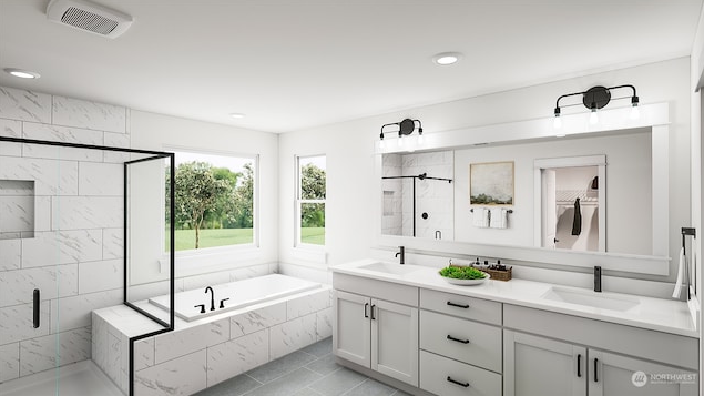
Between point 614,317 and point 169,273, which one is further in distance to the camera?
point 169,273

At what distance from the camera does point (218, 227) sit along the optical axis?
4546 millimetres

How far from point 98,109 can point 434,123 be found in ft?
10.3

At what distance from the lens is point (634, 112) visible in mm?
2381

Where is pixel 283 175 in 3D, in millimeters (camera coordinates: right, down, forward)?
(-929, -300, 4977)

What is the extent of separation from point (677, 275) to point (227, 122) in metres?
4.27

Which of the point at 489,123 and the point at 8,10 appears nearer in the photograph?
the point at 8,10

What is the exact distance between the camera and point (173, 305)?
116 inches

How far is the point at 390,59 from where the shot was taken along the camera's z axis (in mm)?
2416

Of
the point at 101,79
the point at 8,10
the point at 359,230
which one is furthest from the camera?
the point at 359,230

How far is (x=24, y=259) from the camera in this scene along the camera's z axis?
7.09 ft

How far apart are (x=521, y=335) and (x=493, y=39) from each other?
1808 millimetres

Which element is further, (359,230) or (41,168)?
(359,230)

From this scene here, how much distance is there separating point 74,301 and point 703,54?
13.6 ft

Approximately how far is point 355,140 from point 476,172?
1483mm

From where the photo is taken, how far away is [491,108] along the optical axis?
3.09 meters

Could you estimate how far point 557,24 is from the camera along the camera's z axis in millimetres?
1923

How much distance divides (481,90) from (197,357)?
10.6 feet

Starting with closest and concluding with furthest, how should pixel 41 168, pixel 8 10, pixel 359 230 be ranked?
pixel 8 10 < pixel 41 168 < pixel 359 230

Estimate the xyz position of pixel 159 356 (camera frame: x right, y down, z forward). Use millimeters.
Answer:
(-1481, 1217, 2832)

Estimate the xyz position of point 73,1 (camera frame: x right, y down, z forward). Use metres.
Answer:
(-1.24, -0.87, 1.64)

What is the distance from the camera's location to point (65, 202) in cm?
250

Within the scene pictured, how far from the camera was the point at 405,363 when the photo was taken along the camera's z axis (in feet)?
9.56
